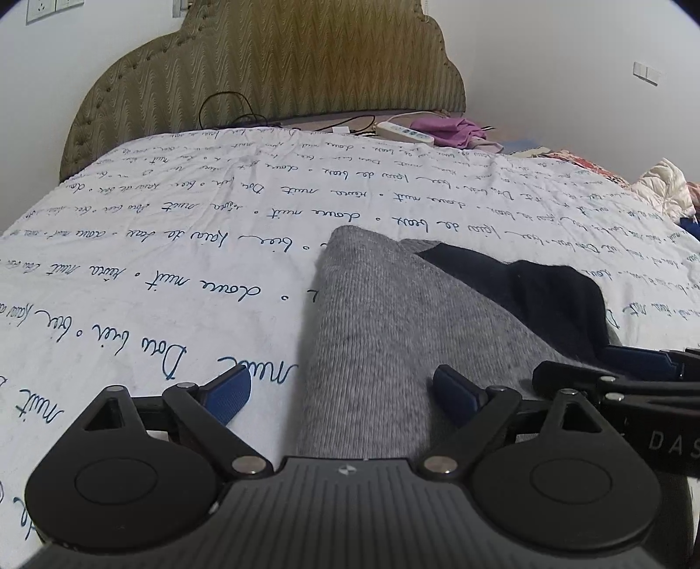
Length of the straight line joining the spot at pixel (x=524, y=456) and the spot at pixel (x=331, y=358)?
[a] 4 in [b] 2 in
a
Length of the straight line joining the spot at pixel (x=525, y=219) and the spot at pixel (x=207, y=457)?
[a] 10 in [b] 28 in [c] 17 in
c
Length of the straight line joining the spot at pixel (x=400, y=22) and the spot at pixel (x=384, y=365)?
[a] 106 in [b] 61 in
b
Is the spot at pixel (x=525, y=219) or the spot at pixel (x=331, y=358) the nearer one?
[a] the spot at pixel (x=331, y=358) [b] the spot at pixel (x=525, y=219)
a
